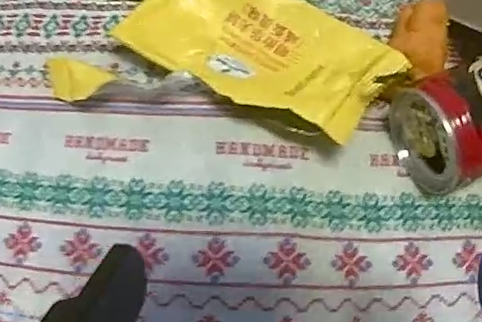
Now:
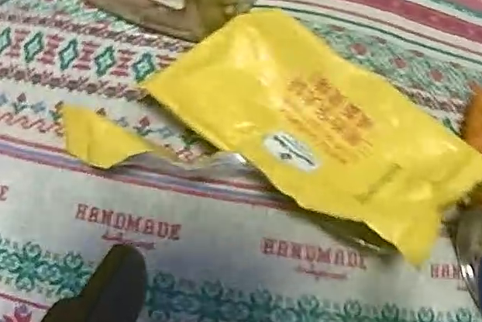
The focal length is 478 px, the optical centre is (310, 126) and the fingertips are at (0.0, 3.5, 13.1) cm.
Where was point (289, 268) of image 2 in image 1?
[239, 163]
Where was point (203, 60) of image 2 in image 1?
[154, 7]
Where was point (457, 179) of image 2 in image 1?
[373, 69]
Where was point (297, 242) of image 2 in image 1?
[245, 142]
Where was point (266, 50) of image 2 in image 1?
out of view
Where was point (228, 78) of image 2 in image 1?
[175, 18]
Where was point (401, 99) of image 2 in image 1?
[326, 19]
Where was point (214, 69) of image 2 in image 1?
[163, 12]
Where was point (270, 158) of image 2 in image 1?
[212, 73]
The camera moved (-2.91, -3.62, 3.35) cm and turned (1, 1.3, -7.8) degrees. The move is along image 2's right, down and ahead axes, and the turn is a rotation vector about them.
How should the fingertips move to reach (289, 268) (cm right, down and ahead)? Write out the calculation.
Match in image 1: (239, 163)
Lens distortion: small
With the camera's turn undone = (239, 163) rotated by (-1, -1.3, 7.8) degrees = (223, 161)
Disparity in y = 161 − 268 = -107 px
Pixels from centre = 161 − 126 = 35 px
Depth = (focal length × move down − pixels from centre × move ahead) / disparity = (478 × (-3.62) − 35 × 3.35) / (-107) = (-1730.36 − 117.25) / (-107) = -1847.61 / (-107) = 17.3 cm
Right of the camera ≈ -0.8 cm
Down from the camera ≈ 5.3 cm
Offset = (right, down, depth) − fingertips = (-0.8, 5.3, 17.3) − (0.0, 3.5, 13.1) = (-0.8, 1.8, 4.2) cm
Is that point where the fingertips would close? no
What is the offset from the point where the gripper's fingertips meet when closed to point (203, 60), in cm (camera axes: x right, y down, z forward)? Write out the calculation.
Match in image 1: (154, 7)
Lens distortion: too large to triangulate
Depth ≈ 17.2 cm
Right of the camera ≈ -4.0 cm
Down from the camera ≈ -2.4 cm
Offset = (right, down, depth) − fingertips = (-4.0, -2.4, 17.2) − (0.0, 3.5, 13.1) = (-4.0, -5.9, 4.1) cm
Is that point where the fingertips would close? no
